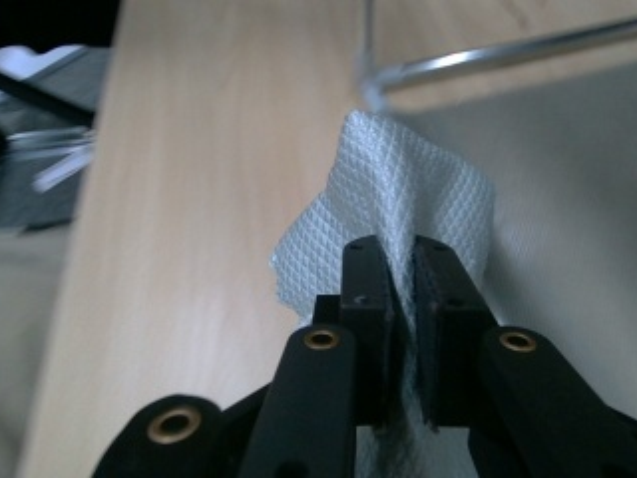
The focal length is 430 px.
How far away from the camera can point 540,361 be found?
0.059 meters

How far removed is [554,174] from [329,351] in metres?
0.182

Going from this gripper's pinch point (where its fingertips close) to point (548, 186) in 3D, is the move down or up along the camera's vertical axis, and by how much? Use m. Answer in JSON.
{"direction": "up", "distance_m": 0.031}

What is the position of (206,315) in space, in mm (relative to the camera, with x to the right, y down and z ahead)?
(-44, 30, 175)

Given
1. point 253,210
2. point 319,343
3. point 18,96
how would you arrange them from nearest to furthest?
1. point 319,343
2. point 253,210
3. point 18,96

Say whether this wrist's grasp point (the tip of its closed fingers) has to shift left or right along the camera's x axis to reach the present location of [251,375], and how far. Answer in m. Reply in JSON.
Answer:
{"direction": "left", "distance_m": 0.042}

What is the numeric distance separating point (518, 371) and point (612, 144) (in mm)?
204

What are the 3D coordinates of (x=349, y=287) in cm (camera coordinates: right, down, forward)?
(0.6, 0.9, 7.8)

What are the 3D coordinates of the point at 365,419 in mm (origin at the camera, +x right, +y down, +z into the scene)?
(8, 31, 74)

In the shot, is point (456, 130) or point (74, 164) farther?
point (74, 164)

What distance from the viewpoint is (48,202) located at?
107.6 centimetres

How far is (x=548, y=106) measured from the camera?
0.743 feet

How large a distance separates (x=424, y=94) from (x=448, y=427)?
20.6 cm

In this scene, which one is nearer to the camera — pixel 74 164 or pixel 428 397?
pixel 428 397

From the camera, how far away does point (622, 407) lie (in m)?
0.139

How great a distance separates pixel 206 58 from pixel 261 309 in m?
0.179

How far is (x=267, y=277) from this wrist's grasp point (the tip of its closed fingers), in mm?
81

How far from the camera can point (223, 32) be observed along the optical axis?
290 millimetres

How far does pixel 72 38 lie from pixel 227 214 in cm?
120.7

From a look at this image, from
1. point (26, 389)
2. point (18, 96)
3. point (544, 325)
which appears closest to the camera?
point (544, 325)

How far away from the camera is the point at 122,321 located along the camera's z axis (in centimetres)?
17.7

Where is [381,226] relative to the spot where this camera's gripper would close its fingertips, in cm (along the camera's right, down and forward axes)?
(-0.4, -0.9, -1.6)

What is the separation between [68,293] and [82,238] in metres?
0.028

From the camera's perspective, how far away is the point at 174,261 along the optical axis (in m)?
0.191

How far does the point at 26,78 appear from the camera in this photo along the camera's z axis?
1.298 m

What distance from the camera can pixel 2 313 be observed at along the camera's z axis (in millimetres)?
248
